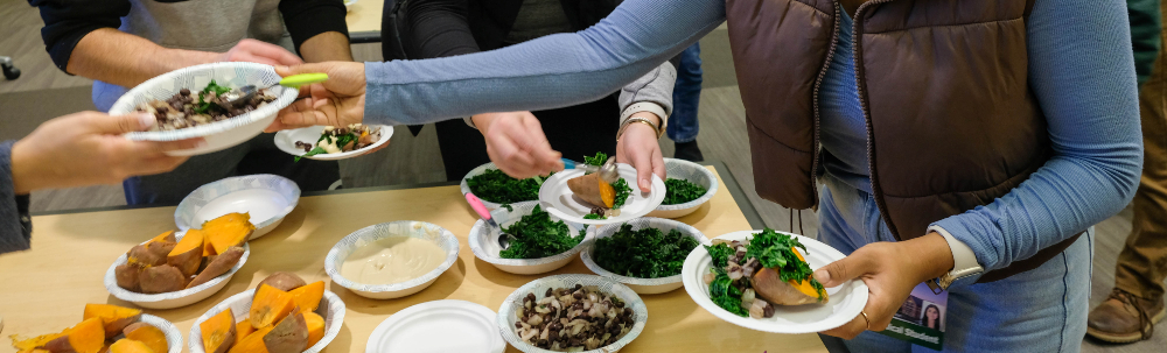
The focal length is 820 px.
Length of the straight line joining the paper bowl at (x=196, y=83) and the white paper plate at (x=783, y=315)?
71 cm
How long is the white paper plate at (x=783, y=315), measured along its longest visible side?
19 cm
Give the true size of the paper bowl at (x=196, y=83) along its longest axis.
21 cm
